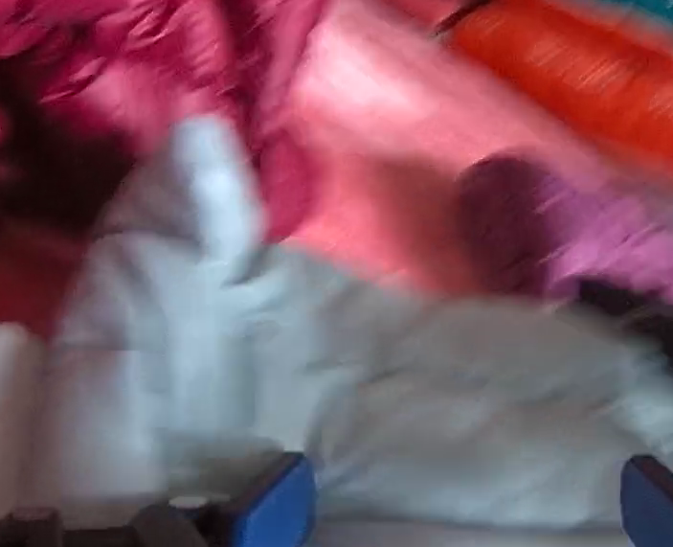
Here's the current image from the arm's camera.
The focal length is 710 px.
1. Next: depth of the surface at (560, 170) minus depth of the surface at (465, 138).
-323 mm
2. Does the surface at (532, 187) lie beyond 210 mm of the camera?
yes
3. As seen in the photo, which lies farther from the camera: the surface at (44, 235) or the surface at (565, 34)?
the surface at (565, 34)
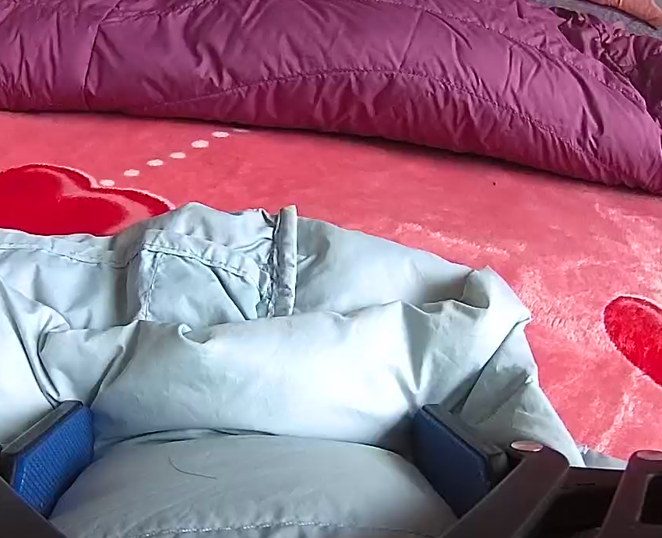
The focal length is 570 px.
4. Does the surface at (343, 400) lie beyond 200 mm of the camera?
no
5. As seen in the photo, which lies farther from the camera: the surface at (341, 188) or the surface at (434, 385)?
the surface at (341, 188)
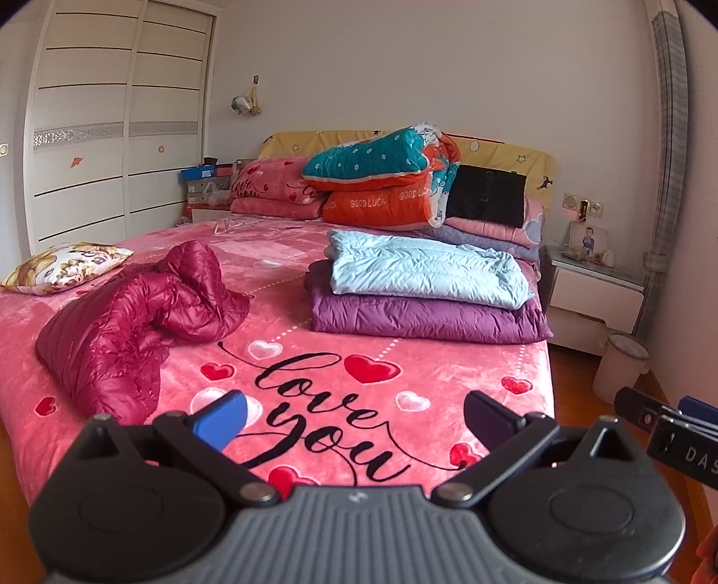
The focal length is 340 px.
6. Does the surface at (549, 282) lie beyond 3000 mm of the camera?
no
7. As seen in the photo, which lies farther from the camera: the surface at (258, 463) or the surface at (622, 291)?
the surface at (622, 291)
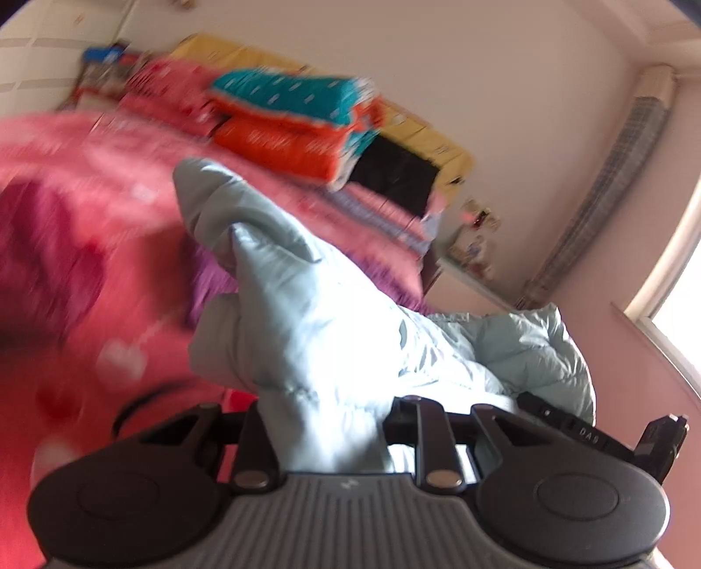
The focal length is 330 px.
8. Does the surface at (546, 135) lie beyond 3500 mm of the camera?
no
